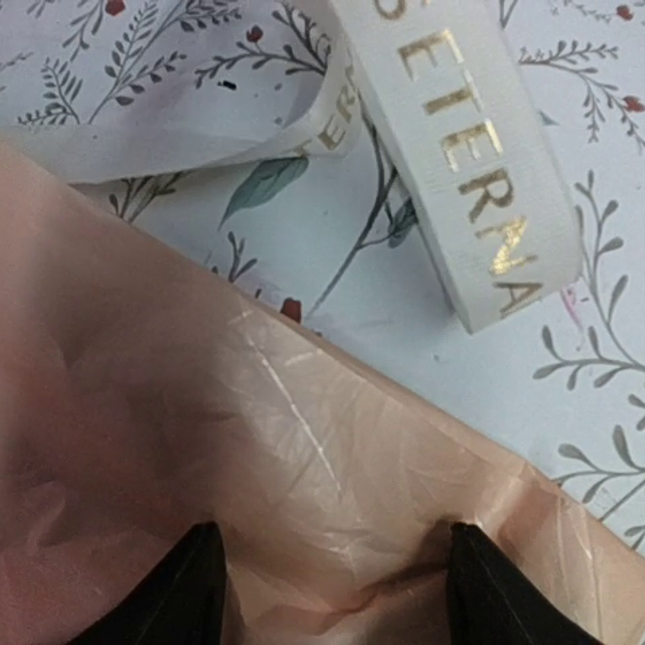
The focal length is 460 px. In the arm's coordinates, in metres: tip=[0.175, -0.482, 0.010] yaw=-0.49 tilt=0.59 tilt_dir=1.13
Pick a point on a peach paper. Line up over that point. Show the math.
Peach paper: at (106, 402)
Where the gripper would land: (336, 548)
Offset right in the image ≈ -0.046 m
Offset up in the image ≈ 0.032 m
Image right, in the arm's axes = (cos(yaw), sin(yaw)) = (cos(-0.49), sin(-0.49)) = (0.882, -0.471)
Image up, in the arm's axes = (-sin(yaw), cos(yaw)) = (0.471, 0.882)
Move = offset right × image right + offset up × image up = -0.046 × (0.882, -0.471) + 0.032 × (0.471, 0.882) = (-0.025, 0.050) m
Goal = tip + move = (0.175, -0.482) + (-0.025, 0.050) = (0.150, -0.432) m
Distance to move = √((-0.025)² + 0.050²) = 0.056 m
Lined up to begin with (within 0.02 m)? 0.056 ≥ 0.02, so no
